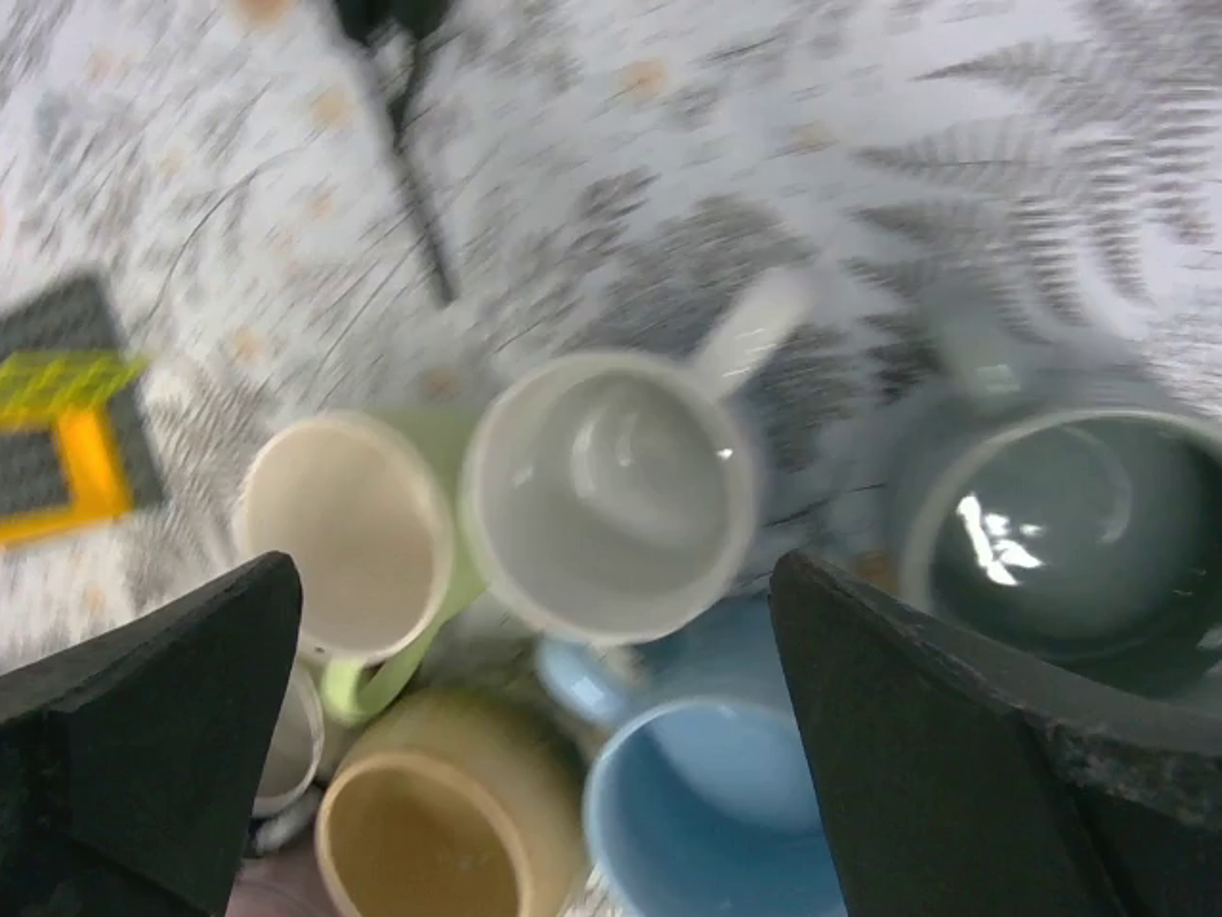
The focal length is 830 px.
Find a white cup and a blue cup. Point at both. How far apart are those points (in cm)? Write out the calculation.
White cup: at (611, 463), depth ≈ 31.5 cm
Blue cup: at (701, 826), depth ≈ 28.9 cm
Gap across the image ≈ 13.1 cm
Depth gap = 31.5 - 28.9 = 2.6 cm
Straight-line distance = √(gap across the image² + depth gap²) = √(13.1² + 2.6²) = 13.4 cm
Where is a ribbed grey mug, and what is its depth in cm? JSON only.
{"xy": [1100, 533], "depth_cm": 27.0}
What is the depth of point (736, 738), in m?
0.292
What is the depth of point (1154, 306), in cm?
25.9
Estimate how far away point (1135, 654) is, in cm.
25.9
